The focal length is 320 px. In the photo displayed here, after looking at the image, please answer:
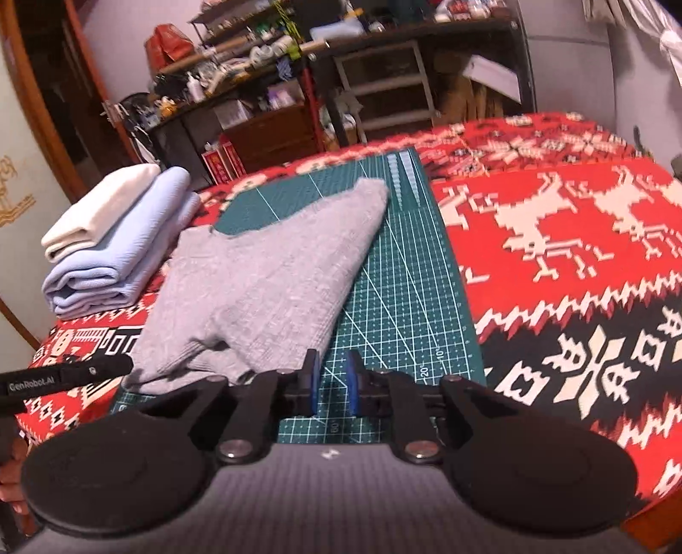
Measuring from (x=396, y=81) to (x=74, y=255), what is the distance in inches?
65.70

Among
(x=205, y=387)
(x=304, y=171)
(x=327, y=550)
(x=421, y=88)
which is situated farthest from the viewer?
(x=421, y=88)

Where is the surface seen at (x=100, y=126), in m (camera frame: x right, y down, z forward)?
(-1.839, -1.224, 1.824)

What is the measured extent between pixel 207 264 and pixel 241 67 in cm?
151.0

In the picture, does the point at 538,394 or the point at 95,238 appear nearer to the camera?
the point at 538,394

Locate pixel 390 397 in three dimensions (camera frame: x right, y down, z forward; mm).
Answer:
(16, 31, 78)

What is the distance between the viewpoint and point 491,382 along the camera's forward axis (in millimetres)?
150

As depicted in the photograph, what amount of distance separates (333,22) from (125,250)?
1375 millimetres

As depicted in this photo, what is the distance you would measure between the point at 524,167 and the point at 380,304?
0.840 ft

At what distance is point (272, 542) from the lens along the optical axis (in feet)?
0.108

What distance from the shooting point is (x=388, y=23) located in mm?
1079

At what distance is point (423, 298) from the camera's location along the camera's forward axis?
0.212 m

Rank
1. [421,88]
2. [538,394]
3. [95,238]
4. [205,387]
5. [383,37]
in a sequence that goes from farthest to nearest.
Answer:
[421,88] > [383,37] > [95,238] > [538,394] > [205,387]

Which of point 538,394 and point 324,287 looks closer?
point 538,394

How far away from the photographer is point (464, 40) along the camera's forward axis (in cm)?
109.8

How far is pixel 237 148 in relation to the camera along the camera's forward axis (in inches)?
65.28

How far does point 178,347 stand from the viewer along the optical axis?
22.1 centimetres

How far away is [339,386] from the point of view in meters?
0.182

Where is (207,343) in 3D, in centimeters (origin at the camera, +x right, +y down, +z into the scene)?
(-8.9, 4.7, 21.6)

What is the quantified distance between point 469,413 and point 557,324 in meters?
0.143

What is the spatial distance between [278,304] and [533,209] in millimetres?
241

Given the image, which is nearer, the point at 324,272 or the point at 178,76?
the point at 324,272

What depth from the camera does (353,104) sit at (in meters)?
1.498
